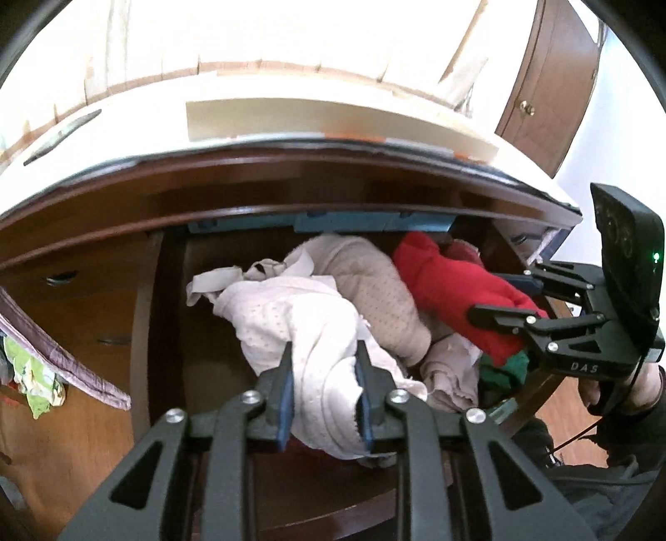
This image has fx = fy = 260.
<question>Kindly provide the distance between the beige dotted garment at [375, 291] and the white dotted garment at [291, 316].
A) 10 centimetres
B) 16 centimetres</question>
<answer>A</answer>
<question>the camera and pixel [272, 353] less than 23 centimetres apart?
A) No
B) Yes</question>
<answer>B</answer>
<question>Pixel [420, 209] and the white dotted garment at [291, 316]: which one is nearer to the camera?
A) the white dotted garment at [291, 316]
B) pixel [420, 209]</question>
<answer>A</answer>
